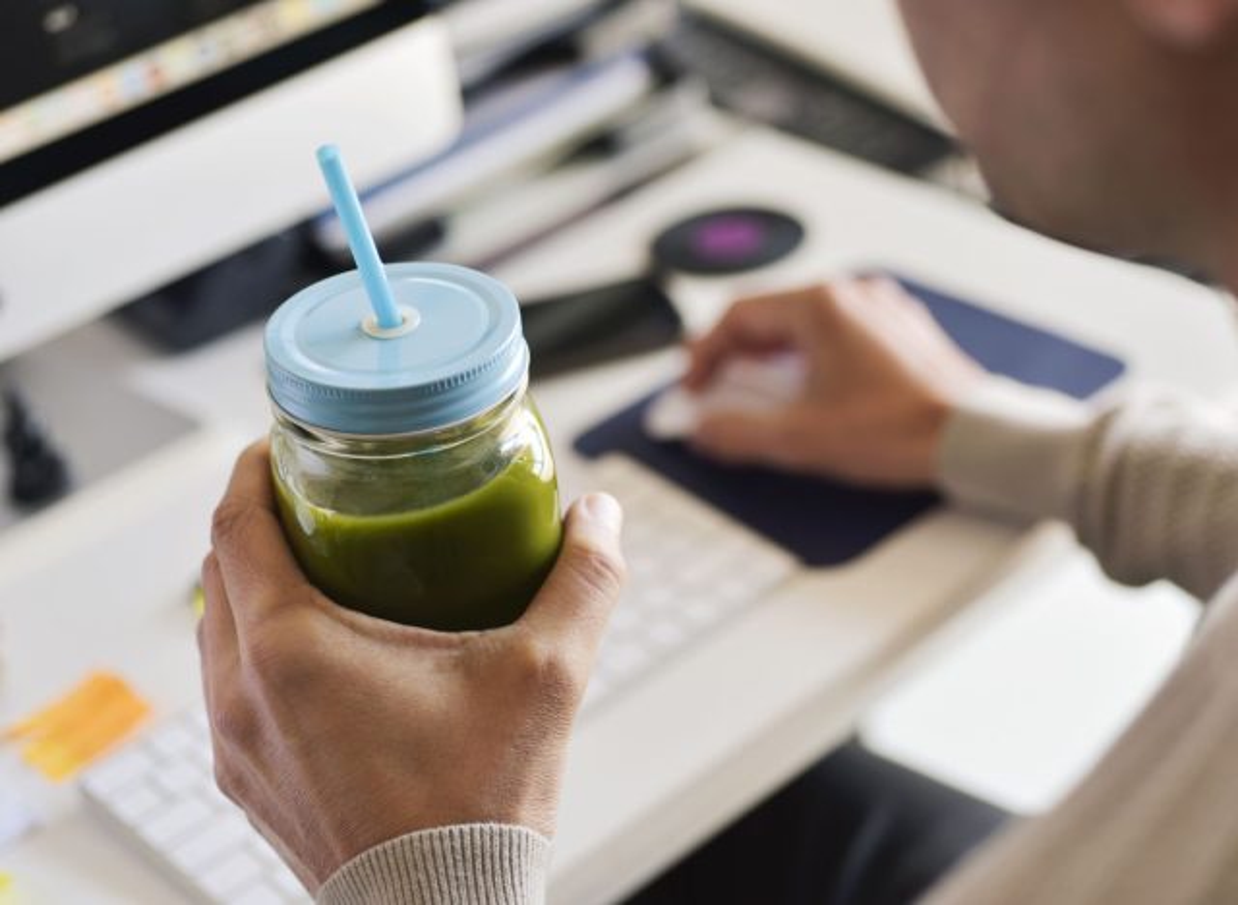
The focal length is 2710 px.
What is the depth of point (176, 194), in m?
1.09
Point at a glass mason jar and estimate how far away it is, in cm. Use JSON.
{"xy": [414, 455], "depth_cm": 79.1}
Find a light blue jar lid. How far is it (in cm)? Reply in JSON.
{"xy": [403, 364], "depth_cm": 78.1}
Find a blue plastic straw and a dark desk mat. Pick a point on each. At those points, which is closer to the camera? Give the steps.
Blue plastic straw: at (358, 236), depth ≈ 79.3 cm
Dark desk mat: at (832, 503), depth ≈ 108.3 cm
Compare the depths: 79.3 < 108.3
Answer: blue plastic straw
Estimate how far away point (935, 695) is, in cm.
131.7
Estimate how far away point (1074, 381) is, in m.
1.14
